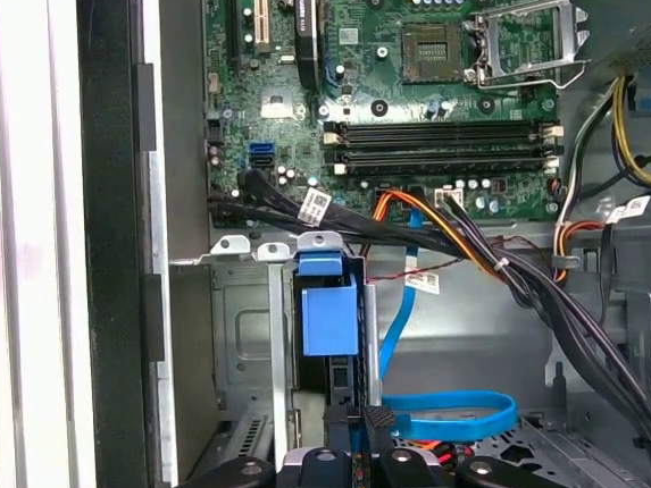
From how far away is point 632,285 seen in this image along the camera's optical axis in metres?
0.24

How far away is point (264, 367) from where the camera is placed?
32.6 cm

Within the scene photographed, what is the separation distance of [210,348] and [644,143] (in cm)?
34.6

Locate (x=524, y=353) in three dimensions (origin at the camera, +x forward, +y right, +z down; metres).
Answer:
(0.330, 0.147, 0.081)

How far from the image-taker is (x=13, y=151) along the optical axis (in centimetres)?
33.4

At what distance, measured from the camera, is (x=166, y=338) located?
0.536 feet

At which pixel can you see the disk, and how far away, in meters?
[343,390], 0.177 meters

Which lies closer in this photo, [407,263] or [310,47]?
[310,47]

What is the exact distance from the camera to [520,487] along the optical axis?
0.10 m

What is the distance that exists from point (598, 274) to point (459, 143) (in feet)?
0.39

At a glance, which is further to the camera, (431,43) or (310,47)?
(431,43)

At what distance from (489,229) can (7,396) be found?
14.77 inches

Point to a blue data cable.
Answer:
[457,429]

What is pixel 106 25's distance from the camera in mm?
158

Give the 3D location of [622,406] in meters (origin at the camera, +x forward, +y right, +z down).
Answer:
(0.204, 0.137, 0.075)

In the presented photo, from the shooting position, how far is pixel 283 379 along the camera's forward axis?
0.576ft

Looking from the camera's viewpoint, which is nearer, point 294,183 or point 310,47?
point 310,47

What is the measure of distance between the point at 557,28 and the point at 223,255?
11.22 inches

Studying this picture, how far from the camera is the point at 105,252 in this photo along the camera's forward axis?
6.17 inches
